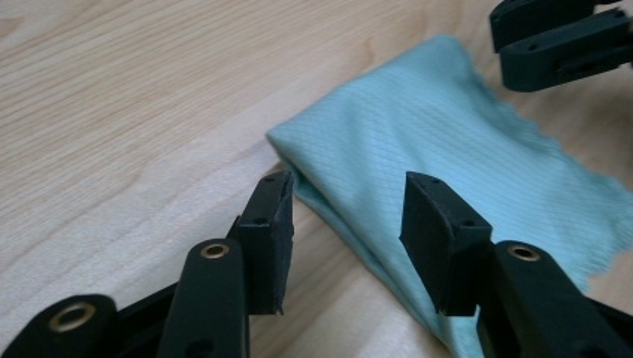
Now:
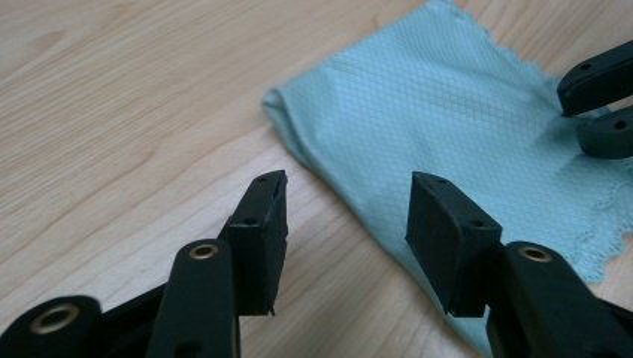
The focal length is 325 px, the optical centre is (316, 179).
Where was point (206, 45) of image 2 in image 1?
[194, 54]
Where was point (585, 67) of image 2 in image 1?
moved
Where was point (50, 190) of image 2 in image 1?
[14, 216]
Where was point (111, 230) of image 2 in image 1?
[92, 264]
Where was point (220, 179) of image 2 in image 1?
[213, 209]
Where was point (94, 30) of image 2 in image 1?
[61, 22]
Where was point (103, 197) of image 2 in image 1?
[82, 226]
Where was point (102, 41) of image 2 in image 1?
[71, 36]
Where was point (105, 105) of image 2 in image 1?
[78, 116]
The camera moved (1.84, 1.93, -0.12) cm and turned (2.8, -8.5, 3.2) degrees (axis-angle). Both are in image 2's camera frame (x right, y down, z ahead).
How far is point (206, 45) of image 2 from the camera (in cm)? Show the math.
Match in image 1: (194, 54)
Lens distortion: small
Corrected for the turn = (194, 54) rotated by (-2.8, 8.5, -3.2) degrees = (242, 82)
Shift in y = 82 - 45 = 37 px
Pixels from centre = 82 - 179 = -97 px
Depth = (focal length * move down - pixels from centre * move ahead) / shift = (325 * 1.93 - (-97) * (-0.12)) / 37 = (627.25 - 11.64) / 37 = 615.61 / 37 = 16.6 cm
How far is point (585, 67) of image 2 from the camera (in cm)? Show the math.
Match in image 1: it moved, so can't triangulate
Depth by eye ~ 12.7 cm
